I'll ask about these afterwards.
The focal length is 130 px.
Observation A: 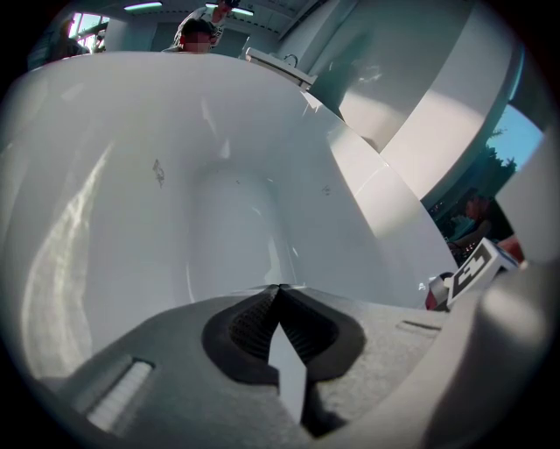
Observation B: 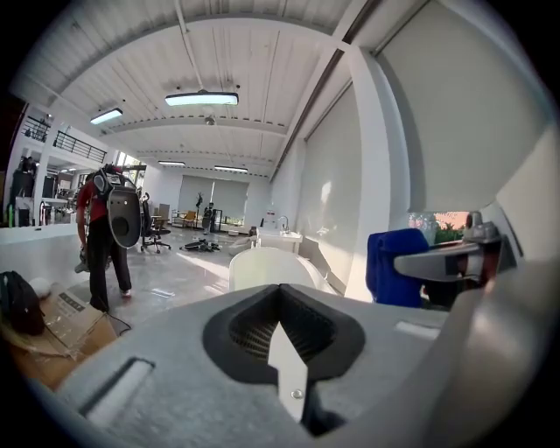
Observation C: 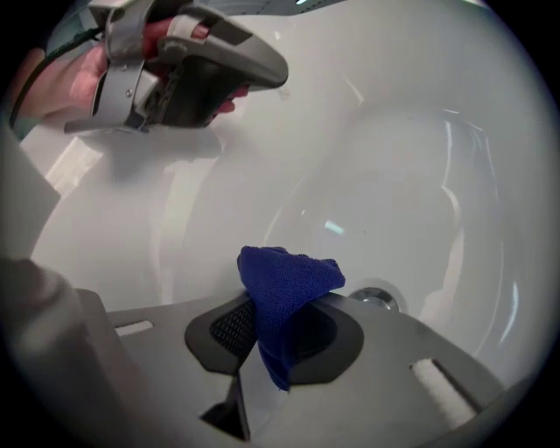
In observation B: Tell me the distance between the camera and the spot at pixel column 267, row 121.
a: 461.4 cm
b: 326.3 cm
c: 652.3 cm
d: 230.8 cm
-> d
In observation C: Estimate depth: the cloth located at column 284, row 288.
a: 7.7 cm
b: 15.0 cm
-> a
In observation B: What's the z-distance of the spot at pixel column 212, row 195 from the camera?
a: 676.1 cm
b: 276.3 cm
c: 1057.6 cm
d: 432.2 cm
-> d
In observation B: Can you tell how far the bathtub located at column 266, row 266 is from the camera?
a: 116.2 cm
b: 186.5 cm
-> a
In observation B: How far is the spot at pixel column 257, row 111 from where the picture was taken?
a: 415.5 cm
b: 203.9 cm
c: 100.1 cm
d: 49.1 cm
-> b
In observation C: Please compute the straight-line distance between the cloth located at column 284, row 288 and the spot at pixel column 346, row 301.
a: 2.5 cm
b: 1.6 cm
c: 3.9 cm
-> c
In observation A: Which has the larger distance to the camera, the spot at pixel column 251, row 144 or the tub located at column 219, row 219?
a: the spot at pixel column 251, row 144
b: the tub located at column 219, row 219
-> a
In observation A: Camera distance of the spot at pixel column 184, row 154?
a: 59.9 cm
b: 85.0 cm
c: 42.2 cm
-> c
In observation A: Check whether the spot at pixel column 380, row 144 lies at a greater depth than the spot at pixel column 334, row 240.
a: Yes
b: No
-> a
